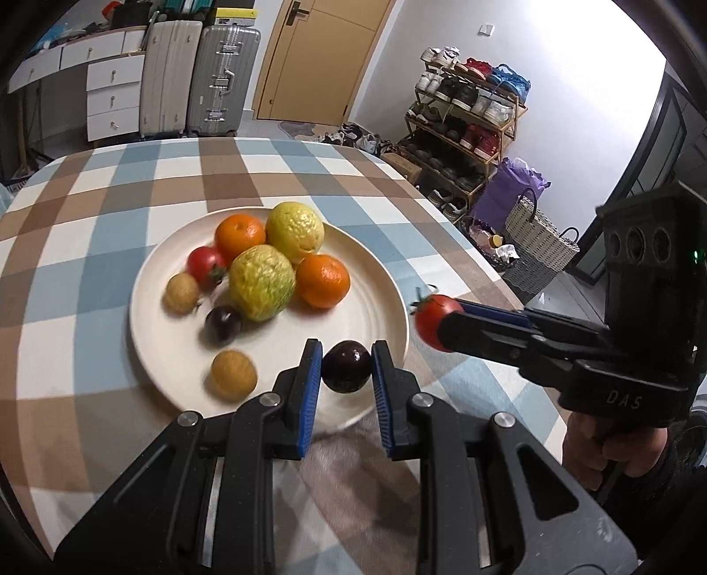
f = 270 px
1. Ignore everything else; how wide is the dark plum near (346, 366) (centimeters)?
approx. 2.6 cm
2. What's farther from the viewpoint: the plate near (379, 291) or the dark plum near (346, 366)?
the plate
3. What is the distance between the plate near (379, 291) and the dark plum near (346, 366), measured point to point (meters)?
approx. 0.122 m
